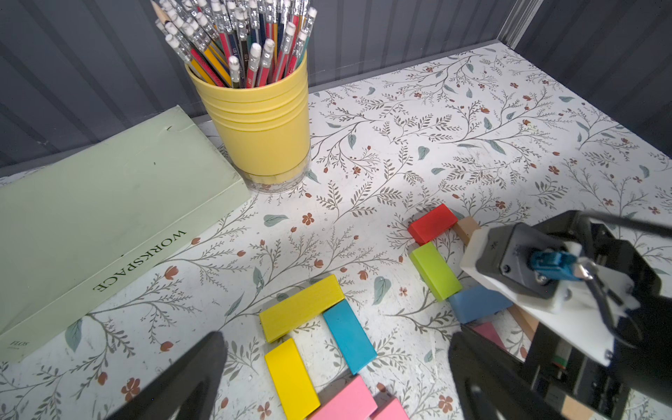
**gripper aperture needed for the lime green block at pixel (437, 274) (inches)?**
1.3

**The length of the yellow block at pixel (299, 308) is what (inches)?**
3.5

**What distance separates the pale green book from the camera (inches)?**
10.5

